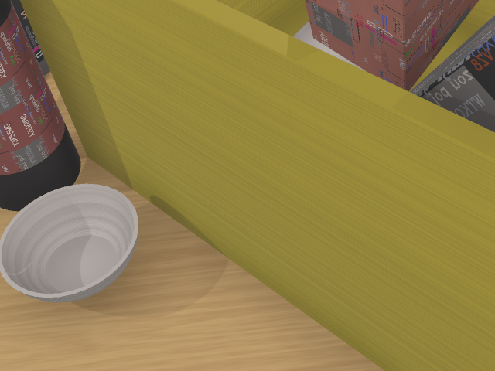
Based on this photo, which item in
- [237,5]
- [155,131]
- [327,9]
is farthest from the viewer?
[237,5]

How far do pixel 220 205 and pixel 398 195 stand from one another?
18.0 cm

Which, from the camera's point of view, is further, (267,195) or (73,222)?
(73,222)

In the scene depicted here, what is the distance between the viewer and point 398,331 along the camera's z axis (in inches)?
18.05

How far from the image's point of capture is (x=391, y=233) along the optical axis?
398 mm

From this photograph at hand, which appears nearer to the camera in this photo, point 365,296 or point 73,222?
point 365,296

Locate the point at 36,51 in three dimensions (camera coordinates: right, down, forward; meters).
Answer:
(-0.182, -0.116, 0.738)

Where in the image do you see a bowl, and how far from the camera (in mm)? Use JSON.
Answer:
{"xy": [69, 243], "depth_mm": 611}

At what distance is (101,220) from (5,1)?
0.16 meters

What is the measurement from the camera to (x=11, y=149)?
1.971 ft

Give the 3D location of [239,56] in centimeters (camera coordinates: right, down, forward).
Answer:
(-0.4, -6.0, 39.9)

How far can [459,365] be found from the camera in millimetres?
432

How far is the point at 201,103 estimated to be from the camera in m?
0.46

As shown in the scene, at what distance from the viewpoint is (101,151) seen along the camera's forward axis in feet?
2.10

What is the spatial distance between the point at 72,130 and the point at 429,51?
0.34 m

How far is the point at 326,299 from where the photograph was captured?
503 mm

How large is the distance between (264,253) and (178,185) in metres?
0.08

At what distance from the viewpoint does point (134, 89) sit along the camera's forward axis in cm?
51.7
